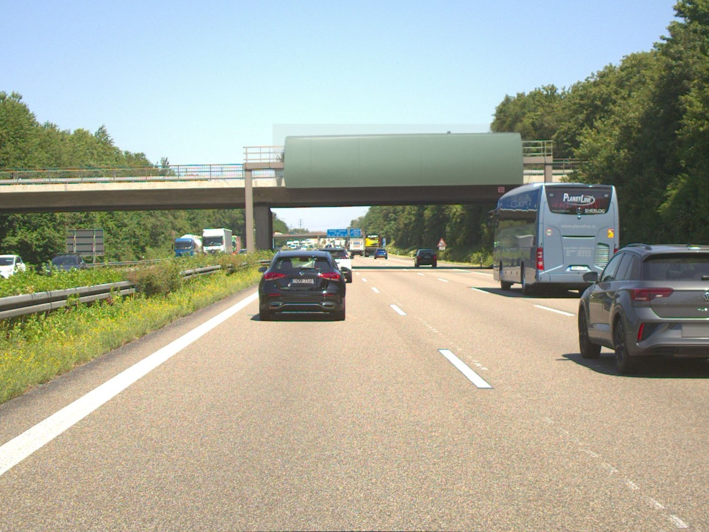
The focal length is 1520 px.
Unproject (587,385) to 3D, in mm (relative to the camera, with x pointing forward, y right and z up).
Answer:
(16963, 2603, -1325)

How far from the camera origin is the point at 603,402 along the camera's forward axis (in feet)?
49.3

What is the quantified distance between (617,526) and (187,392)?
26.9 ft

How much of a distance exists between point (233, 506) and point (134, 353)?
41.3 feet

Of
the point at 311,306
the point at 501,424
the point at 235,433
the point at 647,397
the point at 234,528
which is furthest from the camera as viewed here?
the point at 311,306

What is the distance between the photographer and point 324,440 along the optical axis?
39.1 ft

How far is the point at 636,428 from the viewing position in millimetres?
12976

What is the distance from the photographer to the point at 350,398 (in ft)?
50.3

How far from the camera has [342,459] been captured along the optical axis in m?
11.0

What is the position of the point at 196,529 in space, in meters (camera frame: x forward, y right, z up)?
(8.24, -0.85, -1.42)

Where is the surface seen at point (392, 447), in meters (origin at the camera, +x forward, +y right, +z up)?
(11.58, 0.29, -1.37)

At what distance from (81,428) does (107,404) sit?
2.00 m

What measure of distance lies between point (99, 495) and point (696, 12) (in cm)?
7337

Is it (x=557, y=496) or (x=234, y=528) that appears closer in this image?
(x=234, y=528)

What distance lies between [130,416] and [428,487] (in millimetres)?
4627

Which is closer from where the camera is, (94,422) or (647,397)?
(94,422)

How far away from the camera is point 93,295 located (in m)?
26.2

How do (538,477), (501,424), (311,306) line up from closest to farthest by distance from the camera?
(538,477) → (501,424) → (311,306)

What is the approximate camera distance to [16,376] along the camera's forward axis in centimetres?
1510

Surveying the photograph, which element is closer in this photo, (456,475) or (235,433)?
(456,475)

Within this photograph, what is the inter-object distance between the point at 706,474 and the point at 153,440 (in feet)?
14.0

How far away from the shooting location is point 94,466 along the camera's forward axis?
10612 millimetres

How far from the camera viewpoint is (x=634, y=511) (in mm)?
8882
